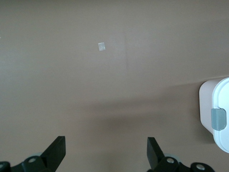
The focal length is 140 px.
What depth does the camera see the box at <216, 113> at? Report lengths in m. Its depth is about 0.399 m.
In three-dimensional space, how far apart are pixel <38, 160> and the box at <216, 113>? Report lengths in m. The distance is about 0.460 m.
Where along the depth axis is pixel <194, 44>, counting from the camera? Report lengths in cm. Close to 51.7 cm.
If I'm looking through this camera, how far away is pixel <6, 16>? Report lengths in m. Somewhere near 0.544 m.
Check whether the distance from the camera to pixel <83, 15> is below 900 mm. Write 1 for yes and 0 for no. 1
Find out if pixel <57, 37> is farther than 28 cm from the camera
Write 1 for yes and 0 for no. 1
